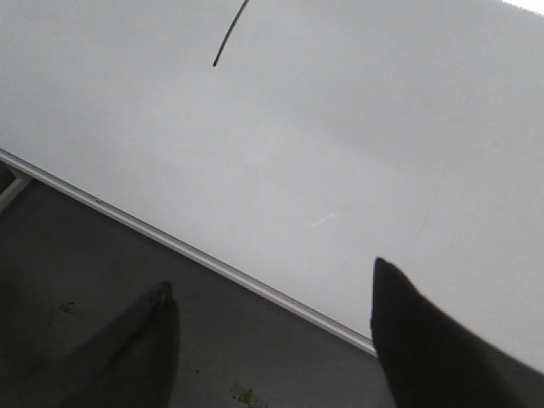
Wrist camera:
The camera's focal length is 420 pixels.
**Which side would I find the thin metal edge strip seen at (310, 314) on relative to my fingers, left or right?**
right

**Going 60 centimetres along the direction the fingers point: short of the thin metal edge strip seen at (310, 314) still?**
no

